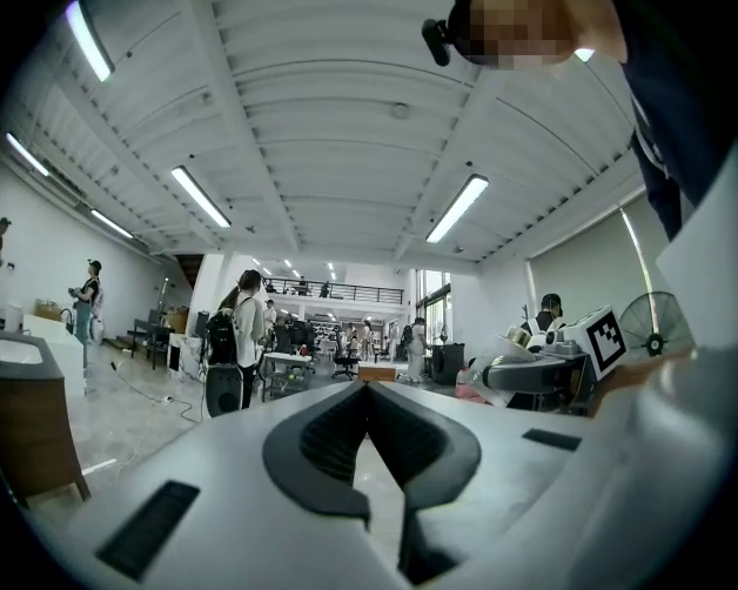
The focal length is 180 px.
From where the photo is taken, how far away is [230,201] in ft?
6.946

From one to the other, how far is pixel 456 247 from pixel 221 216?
3540 mm

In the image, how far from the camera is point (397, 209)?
238.9 centimetres

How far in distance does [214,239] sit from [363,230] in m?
3.243

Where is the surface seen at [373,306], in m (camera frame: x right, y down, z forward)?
(0.122, 0.333, 5.237)

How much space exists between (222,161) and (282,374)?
3303mm

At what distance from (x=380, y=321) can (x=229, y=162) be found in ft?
16.155

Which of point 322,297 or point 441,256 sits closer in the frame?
point 441,256

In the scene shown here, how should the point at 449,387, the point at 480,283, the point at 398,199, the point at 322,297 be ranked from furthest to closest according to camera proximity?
the point at 322,297, the point at 480,283, the point at 449,387, the point at 398,199

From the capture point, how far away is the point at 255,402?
7.586 ft

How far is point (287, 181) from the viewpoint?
6.201 feet

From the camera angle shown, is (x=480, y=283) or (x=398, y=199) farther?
(x=480, y=283)

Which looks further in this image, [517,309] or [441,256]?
[441,256]

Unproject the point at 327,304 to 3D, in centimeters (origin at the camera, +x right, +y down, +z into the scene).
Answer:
(-125.2, 30.2, 522.2)

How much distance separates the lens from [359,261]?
348.9cm

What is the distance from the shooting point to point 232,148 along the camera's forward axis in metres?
1.290

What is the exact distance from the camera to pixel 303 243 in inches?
134.43

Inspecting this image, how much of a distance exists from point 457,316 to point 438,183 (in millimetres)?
3724

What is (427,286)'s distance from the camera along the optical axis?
5555mm

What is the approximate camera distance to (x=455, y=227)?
2635 mm

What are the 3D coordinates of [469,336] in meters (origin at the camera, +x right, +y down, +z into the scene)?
(2.481, 1.035, 3.996)

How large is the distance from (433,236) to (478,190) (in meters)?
0.945

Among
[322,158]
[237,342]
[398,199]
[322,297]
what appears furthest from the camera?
[322,297]
